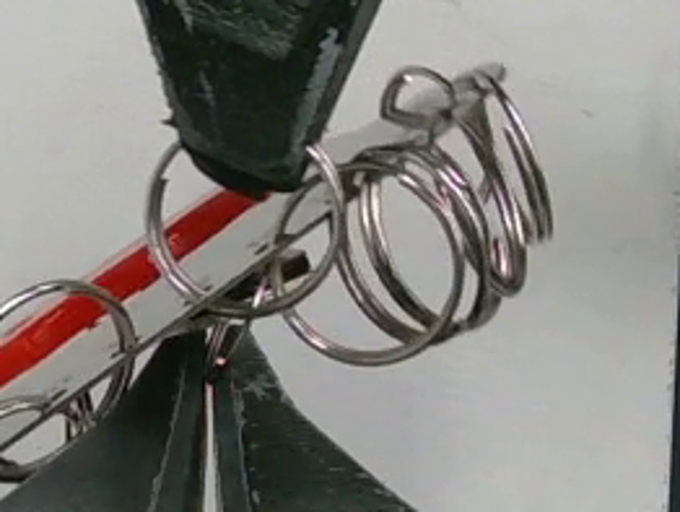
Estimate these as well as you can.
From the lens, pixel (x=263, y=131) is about 107 mm away.
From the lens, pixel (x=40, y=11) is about 510 mm away.
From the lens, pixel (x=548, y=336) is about 382 mm away.
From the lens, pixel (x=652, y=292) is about 396 mm away.
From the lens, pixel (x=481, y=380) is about 369 mm away.
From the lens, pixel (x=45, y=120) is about 456 mm away.
